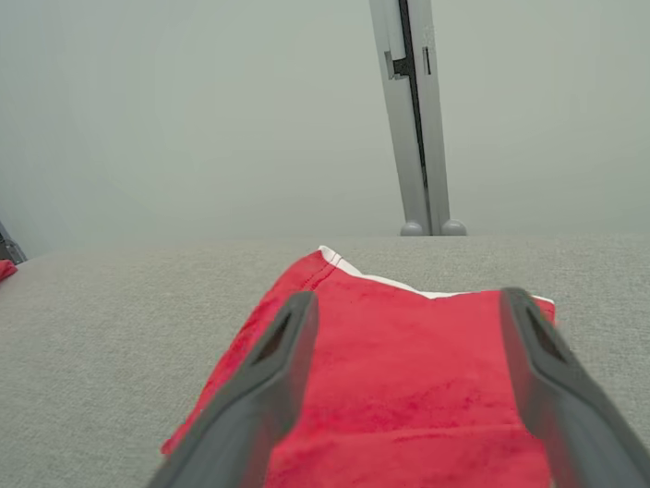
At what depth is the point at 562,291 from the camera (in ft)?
0.979

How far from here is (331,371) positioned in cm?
21.4

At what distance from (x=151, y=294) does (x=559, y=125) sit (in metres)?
0.542

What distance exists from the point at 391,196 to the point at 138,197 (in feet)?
1.683

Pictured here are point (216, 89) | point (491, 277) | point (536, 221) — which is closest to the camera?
point (491, 277)

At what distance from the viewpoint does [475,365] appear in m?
0.200

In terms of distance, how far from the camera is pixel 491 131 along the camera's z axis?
0.634m

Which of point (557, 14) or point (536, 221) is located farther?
point (536, 221)

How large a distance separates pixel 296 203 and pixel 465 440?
0.677 meters

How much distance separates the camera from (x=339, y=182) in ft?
2.526

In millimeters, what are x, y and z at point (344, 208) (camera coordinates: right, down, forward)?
(36, -61, 791)

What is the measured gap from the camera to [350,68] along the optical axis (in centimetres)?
67.5

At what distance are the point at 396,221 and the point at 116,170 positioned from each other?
555 mm

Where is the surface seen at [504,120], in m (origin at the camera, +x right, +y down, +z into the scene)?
(0.252, -0.174, 0.621)

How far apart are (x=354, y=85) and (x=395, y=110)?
0.071 meters

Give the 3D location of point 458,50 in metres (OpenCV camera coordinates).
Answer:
(0.179, -0.260, 0.604)

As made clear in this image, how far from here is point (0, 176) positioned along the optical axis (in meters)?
1.076

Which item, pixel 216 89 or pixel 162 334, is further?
pixel 216 89

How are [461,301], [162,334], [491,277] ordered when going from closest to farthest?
[461,301], [491,277], [162,334]

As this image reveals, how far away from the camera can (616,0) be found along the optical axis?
50.6cm

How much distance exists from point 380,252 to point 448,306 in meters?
0.161

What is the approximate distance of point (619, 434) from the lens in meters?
0.062

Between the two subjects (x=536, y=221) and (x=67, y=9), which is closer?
(x=536, y=221)
